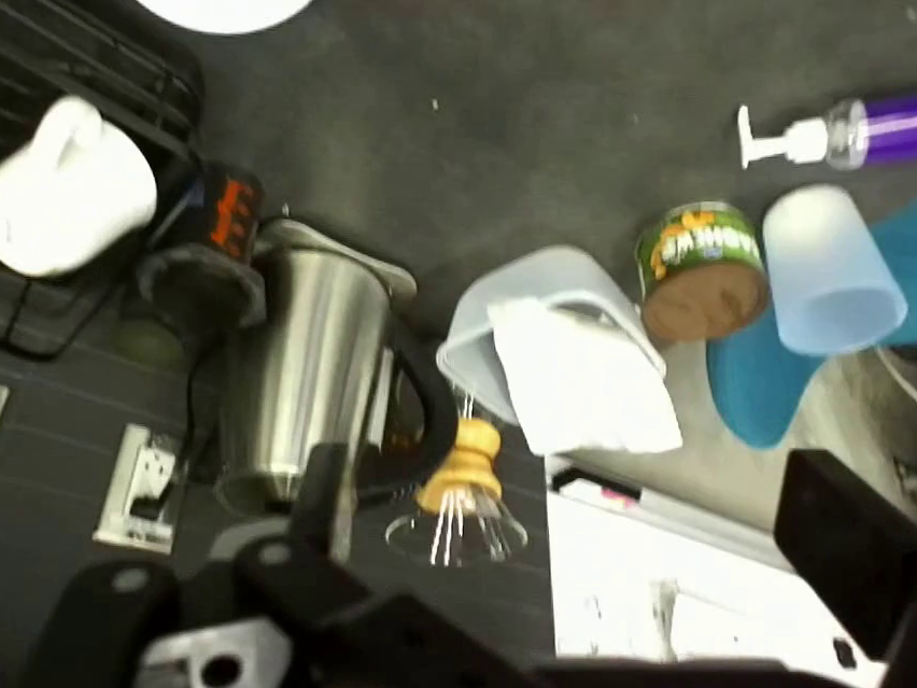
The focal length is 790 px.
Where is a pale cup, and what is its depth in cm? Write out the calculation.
Position in the image: (829, 268)
Endpoints: (813, 185), (850, 352)
Size in the image = sqrt((850 - 813)^2 + (352 - 185)^2) = 171 px
True size ≈ 14.3 cm
Distance from the camera = focal length * true size / size in the image = 790 * 14.3 / 171 = 66.1 cm
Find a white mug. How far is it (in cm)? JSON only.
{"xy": [65, 205], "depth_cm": 58.1}
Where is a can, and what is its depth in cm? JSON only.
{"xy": [705, 241], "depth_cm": 66.2}
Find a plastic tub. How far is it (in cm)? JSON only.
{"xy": [522, 274], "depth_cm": 73.4}
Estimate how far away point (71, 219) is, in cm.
59.1
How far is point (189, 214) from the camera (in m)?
0.641
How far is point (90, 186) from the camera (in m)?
0.578
